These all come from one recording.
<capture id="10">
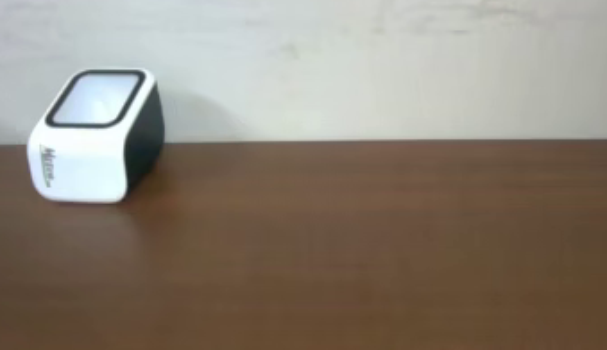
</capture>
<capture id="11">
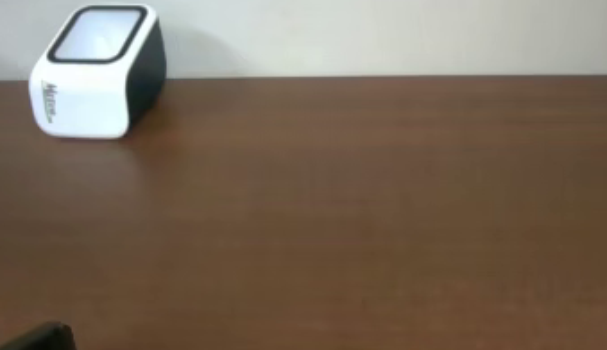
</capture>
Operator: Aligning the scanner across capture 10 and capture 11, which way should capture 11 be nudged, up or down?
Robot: down
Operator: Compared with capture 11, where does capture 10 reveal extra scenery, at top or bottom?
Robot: top
